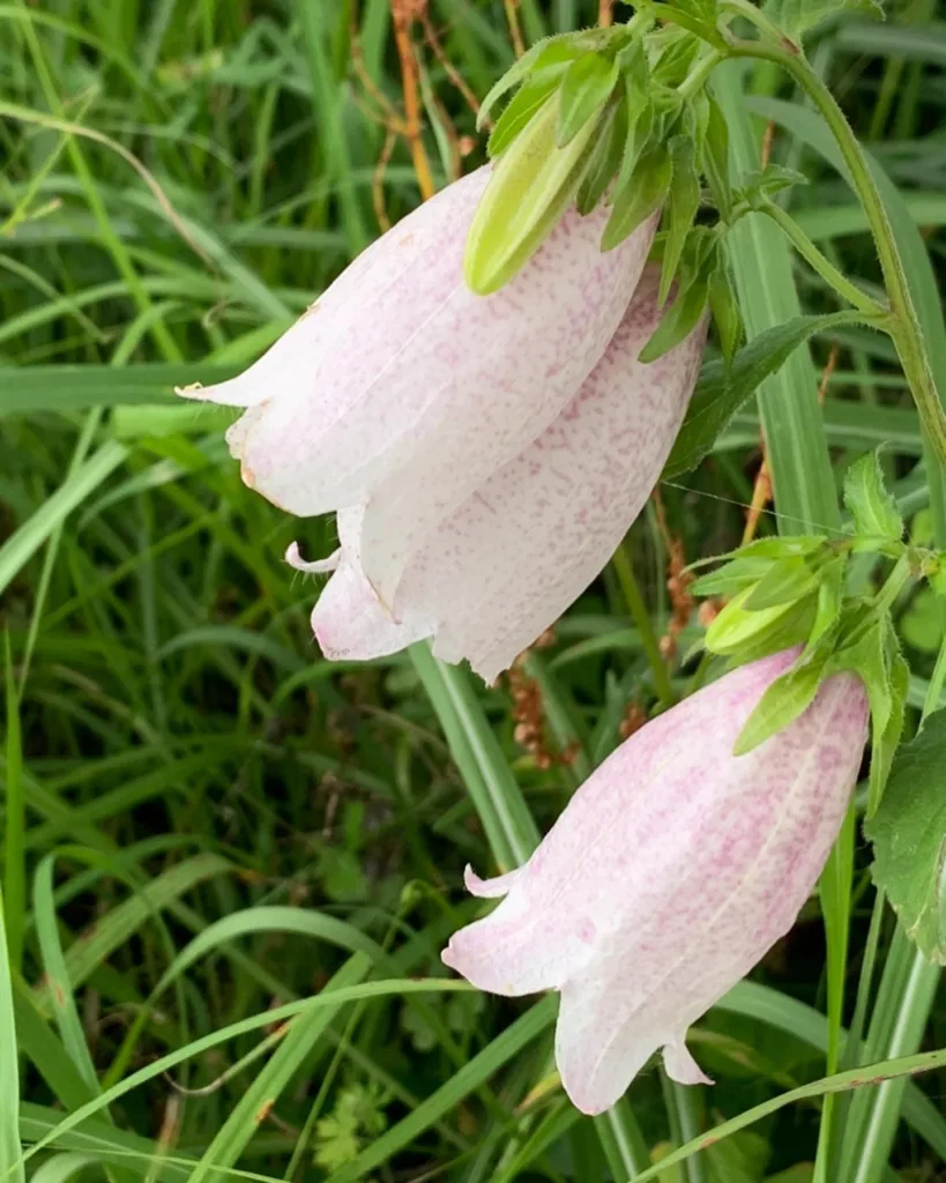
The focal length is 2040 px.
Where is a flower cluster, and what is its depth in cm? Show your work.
Pixel: (509, 544)
Edges: (403, 225), (701, 1077)
Size in the image = sqrt((701 - 403)**2 + (1077 - 225)**2) = 903 px
Actual size ~ 8.8 cm
Depth = focal length * actual size / size in the image = 2040 * 8.8 / 903 = 19.9 cm
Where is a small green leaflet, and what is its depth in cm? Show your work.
Pixel: (739, 384)
Edges: (663, 469), (850, 310)
Size in the image = sqrt((850 - 663)**2 + (469 - 310)**2) = 245 px
Actual size ~ 2.5 cm
Depth = focal length * actual size / size in the image = 2040 * 2.5 / 245 = 20.8 cm
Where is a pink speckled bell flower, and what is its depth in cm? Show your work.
Pixel: (464, 432)
Edges: (312, 624), (653, 218)
Size in the image = sqrt((653 - 312)**2 + (624 - 218)**2) = 530 px
Actual size ~ 4.9 cm
Depth = focal length * actual size / size in the image = 2040 * 4.9 / 530 = 18.9 cm
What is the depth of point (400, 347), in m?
0.19
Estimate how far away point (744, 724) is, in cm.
20.0
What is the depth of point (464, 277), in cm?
18.6
